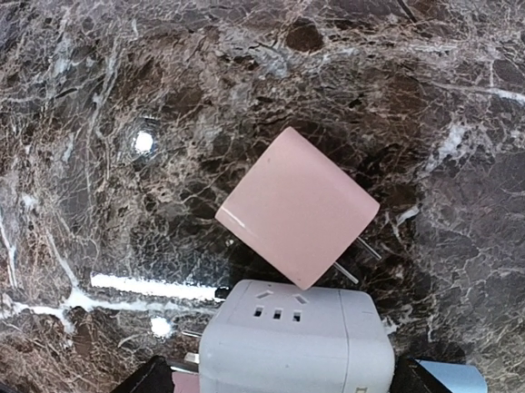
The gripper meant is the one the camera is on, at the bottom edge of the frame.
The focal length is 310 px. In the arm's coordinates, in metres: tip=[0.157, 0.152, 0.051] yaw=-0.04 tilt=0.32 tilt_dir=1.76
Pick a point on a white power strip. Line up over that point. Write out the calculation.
White power strip: at (297, 363)
Where the gripper would land: (283, 376)
Error right in the picture ≈ 0.004 m
Error up in the picture ≈ 0.014 m
Picture right, in the arm's axes = (cos(yaw), sin(yaw)) = (cos(-0.04), sin(-0.04)) = (0.999, -0.040)
Picture up, in the arm's axes = (-sin(yaw), cos(yaw)) = (0.040, 0.999)
Move = error right × picture right + error up × picture up = 0.004 × (0.999, -0.040) + 0.014 × (0.040, 0.999) = (0.005, 0.014) m
New position = tip + move = (0.157, 0.152) + (0.005, 0.014) = (0.162, 0.166) m
Length of the move = √(0.005² + 0.014²) = 0.015 m
Lined up to begin with (within 0.02 m)? 0.015 < 0.02, so yes
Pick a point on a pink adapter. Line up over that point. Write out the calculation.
Pink adapter: at (295, 209)
Where the gripper would land: (283, 376)
Error right in the picture ≈ 0.003 m
Error up in the picture ≈ 0.054 m
Picture right, in the arm's axes = (cos(yaw), sin(yaw)) = (cos(-0.04), sin(-0.04)) = (0.999, -0.040)
Picture up, in the arm's axes = (-sin(yaw), cos(yaw)) = (0.040, 0.999)
Move = error right × picture right + error up × picture up = 0.003 × (0.999, -0.040) + 0.054 × (0.040, 0.999) = (0.005, 0.054) m
New position = tip + move = (0.157, 0.152) + (0.005, 0.054) = (0.162, 0.206) m
Length of the move = √(0.005² + 0.054²) = 0.054 m
Lined up to begin with (within 0.02 m)? 0.054 ≥ 0.02, so no
